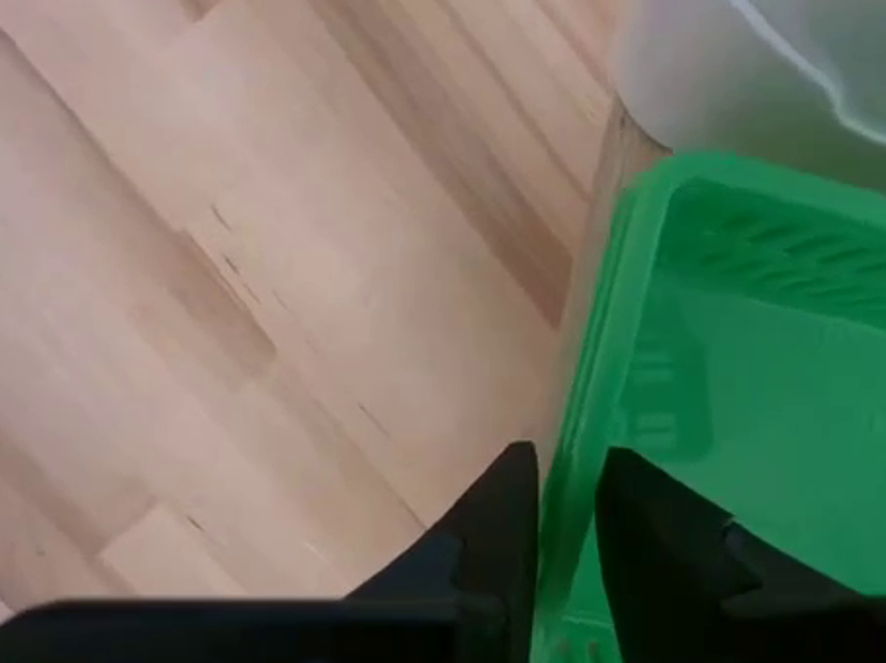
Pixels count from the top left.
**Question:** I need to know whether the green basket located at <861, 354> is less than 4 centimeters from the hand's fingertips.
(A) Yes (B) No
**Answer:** B

